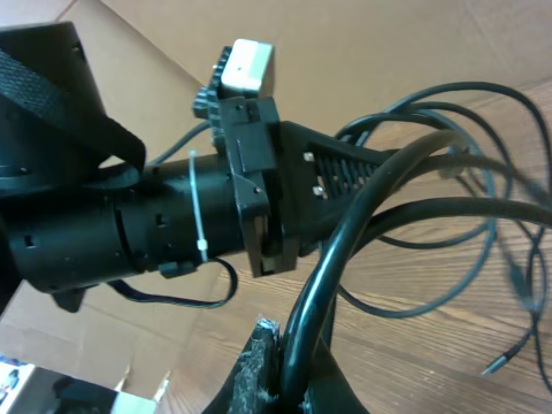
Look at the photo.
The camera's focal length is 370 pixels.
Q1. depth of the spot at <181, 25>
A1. Approximately 83.4 cm

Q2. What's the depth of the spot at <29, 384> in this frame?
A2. Approximately 290.9 cm

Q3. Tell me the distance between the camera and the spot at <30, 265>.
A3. Approximately 17.1 cm

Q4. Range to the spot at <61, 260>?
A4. Approximately 17.2 cm

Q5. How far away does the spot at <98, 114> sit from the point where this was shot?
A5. Approximately 15.8 cm

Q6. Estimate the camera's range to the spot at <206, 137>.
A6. Approximately 107.3 cm

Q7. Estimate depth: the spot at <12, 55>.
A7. Approximately 13.1 cm

